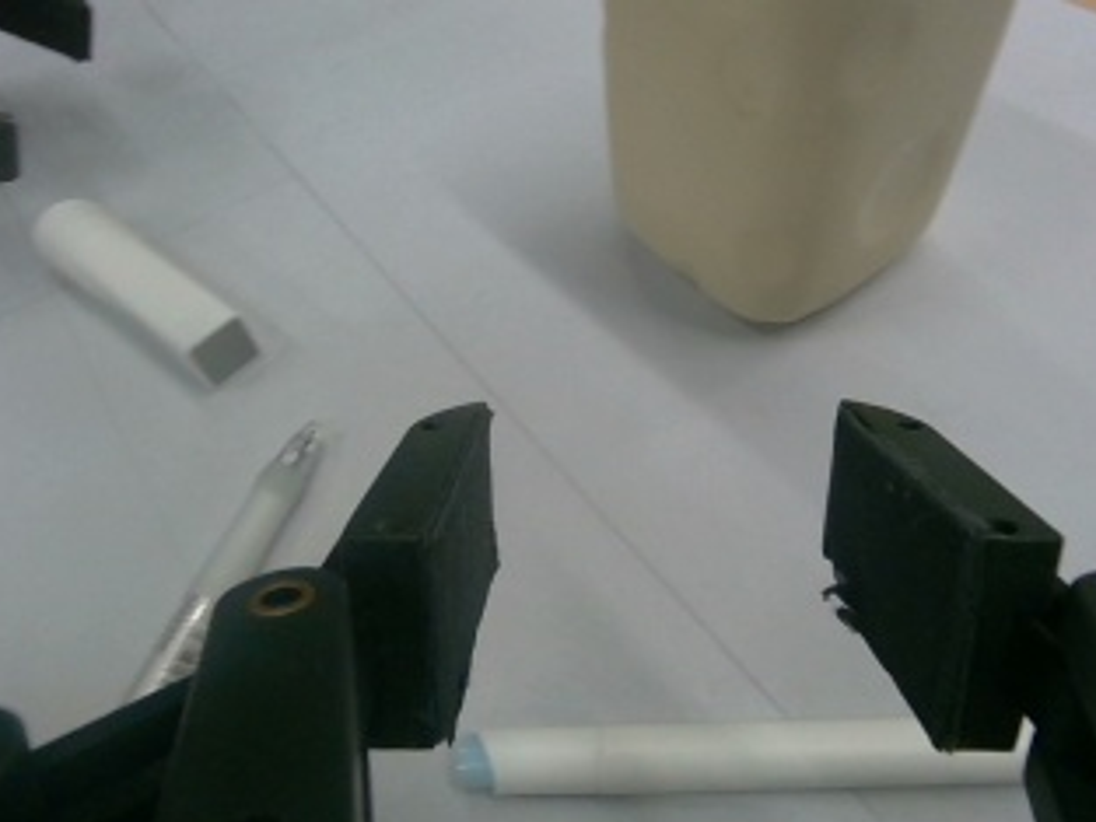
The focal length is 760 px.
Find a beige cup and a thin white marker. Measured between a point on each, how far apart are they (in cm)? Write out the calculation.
Beige cup: pixel (796, 141), depth ~ 16.6 cm
Thin white marker: pixel (691, 764), depth ~ 15.7 cm
Difference across the image ~ 13.4 cm
Depth difference = 16.6 - 15.7 = 0.9 cm
Distance = sqrt(difference across the image**2 + depth difference**2) = sqrt(13.4**2 + 0.9**2) = 13.4 cm
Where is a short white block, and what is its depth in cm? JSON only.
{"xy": [141, 292], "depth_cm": 22.6}
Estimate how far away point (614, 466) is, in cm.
20.2
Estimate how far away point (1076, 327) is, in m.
0.22
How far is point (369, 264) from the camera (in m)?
0.26
